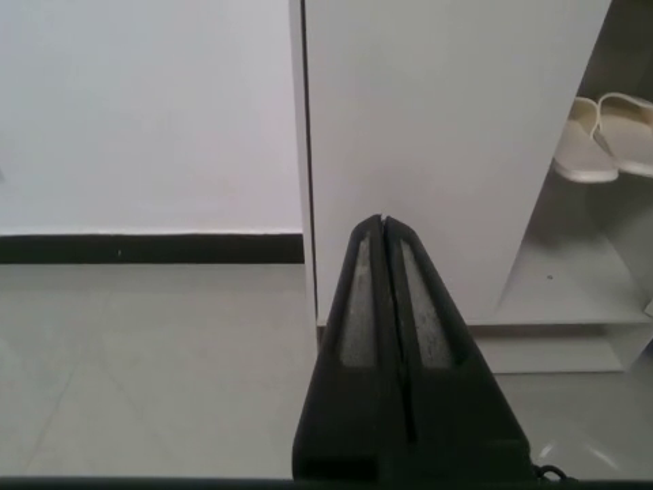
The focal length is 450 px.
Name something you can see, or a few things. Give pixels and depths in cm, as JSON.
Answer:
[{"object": "floor", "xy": [117, 368], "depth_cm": 61.8}]

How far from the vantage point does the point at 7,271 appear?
0.743m

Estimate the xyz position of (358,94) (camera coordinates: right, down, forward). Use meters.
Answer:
(0.025, -0.116, 0.340)

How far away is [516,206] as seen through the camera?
0.412 m

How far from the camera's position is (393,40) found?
0.315m

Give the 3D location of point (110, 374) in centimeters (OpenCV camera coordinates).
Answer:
(-29.5, 17.8, 61.2)

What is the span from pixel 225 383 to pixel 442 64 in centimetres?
47.8

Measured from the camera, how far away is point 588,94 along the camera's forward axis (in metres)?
0.563

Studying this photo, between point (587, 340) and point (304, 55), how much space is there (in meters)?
0.580

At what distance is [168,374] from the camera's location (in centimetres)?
61.0

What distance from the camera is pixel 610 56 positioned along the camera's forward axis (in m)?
0.530

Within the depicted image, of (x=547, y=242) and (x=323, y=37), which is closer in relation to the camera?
(x=323, y=37)

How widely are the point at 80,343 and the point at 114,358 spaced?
0.063 m

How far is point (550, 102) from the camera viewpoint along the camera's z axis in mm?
345

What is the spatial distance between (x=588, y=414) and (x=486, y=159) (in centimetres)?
42.0

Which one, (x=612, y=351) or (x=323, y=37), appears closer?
(x=323, y=37)

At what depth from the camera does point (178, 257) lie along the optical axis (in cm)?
73.1
